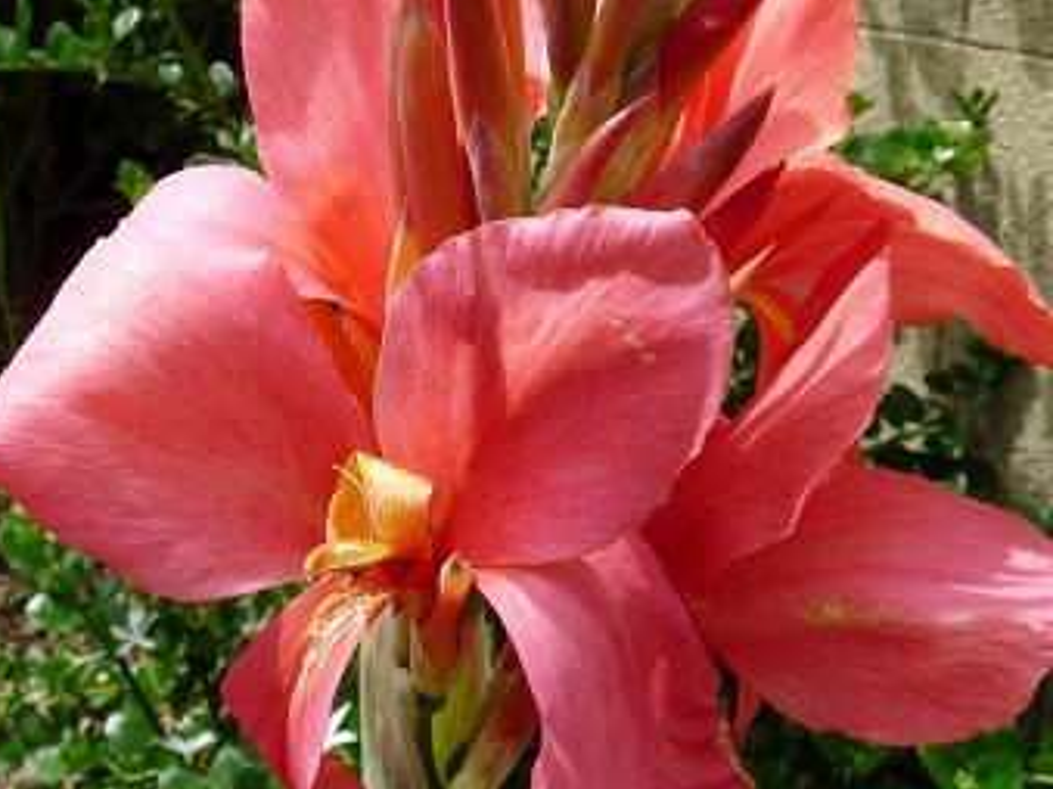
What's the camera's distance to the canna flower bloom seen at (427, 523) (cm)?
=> 30.4 cm
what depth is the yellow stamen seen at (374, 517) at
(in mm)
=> 304 mm
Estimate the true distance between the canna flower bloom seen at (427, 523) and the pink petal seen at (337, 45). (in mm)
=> 70 mm
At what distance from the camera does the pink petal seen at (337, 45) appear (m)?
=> 0.330 m
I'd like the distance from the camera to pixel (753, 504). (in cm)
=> 30.0 cm
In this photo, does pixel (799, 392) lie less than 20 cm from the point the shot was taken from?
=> nope
